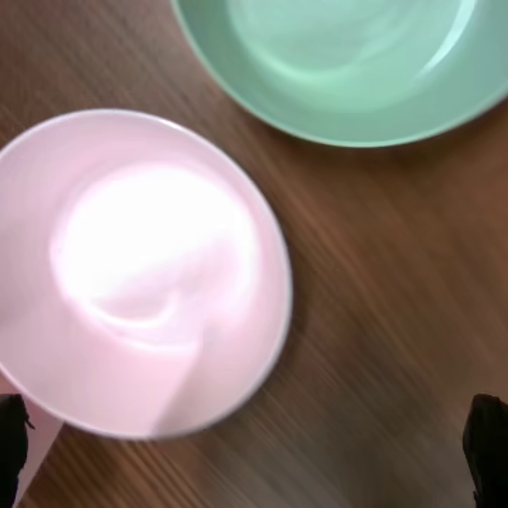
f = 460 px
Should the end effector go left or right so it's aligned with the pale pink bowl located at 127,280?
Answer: Looks like left.
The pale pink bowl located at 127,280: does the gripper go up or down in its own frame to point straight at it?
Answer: It's down in the gripper's frame.
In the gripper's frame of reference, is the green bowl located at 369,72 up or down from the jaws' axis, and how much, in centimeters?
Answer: It's 5.8 centimeters up in the gripper's frame.
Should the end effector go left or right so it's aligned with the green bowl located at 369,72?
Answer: Looks like right.
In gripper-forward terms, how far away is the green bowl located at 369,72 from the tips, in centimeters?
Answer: 11.8 centimeters ahead.
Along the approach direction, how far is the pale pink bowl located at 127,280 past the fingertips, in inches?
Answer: Around 4.2 inches forward.
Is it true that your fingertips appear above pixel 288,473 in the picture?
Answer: Yes.
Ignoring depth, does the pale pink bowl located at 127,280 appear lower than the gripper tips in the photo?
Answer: No.
